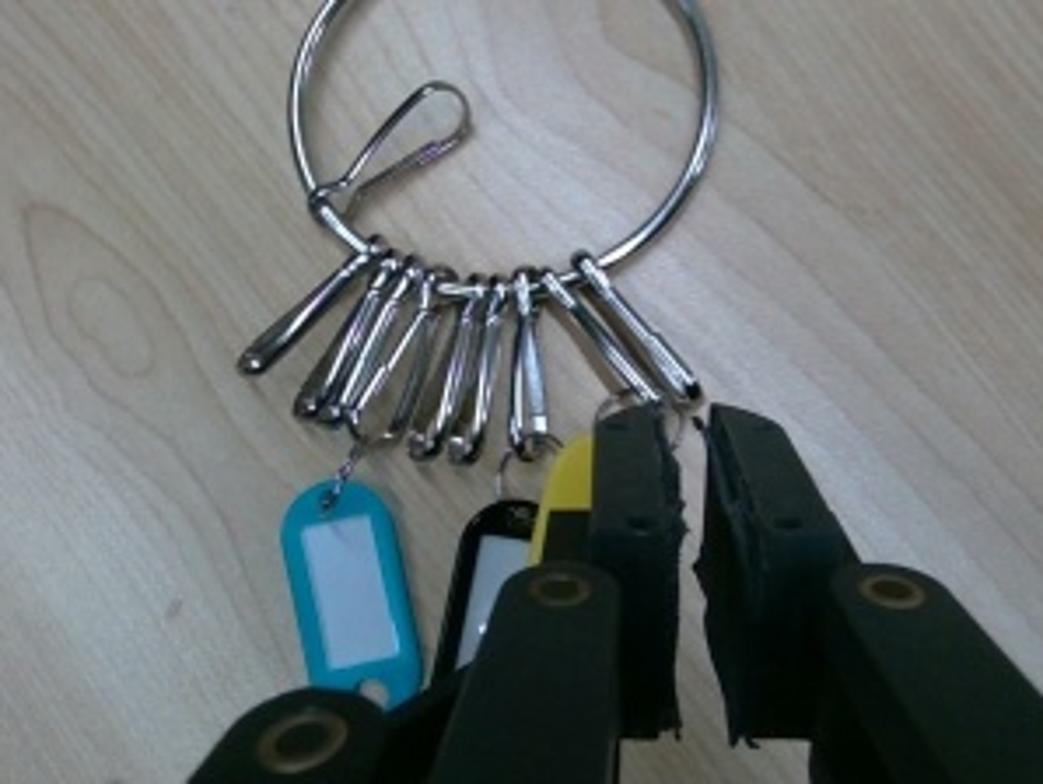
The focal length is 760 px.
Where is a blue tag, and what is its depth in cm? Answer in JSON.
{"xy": [344, 558], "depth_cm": 14.7}
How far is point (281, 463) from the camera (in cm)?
15.1
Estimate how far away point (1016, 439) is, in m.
0.15
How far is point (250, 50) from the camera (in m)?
0.16
